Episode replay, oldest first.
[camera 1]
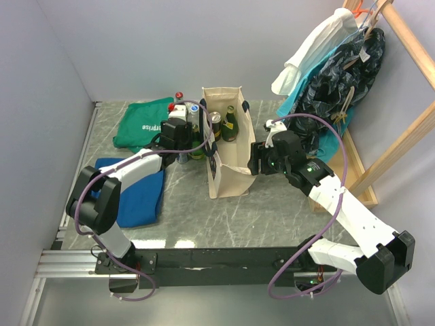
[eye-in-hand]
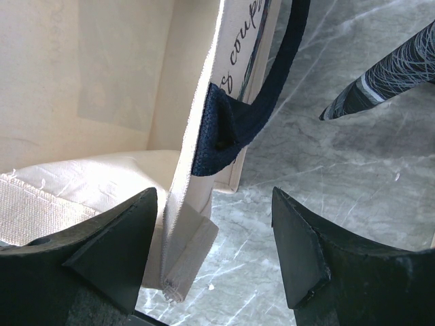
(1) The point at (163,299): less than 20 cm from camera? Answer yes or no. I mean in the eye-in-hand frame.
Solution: no
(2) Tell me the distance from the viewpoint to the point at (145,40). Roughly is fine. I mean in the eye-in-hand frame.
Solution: approximately 32 cm
